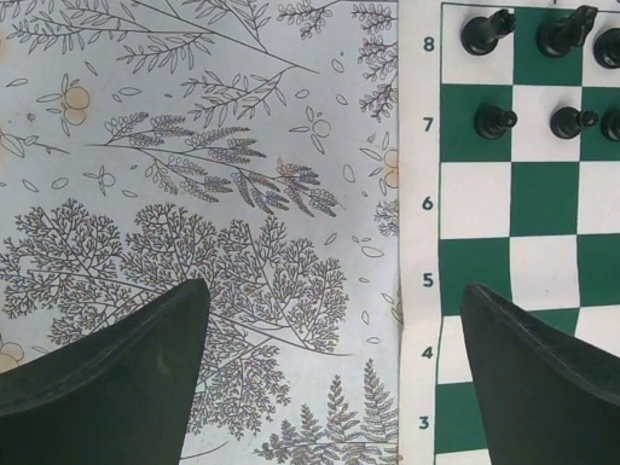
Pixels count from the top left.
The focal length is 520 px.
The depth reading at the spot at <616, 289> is 26.0 centimetres.
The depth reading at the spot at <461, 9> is 23.9 centimetres.
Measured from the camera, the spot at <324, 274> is 24.6 centimetres away.
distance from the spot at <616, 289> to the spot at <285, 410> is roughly 18.1 centimetres
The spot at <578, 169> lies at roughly 25.2 centimetres from the camera.
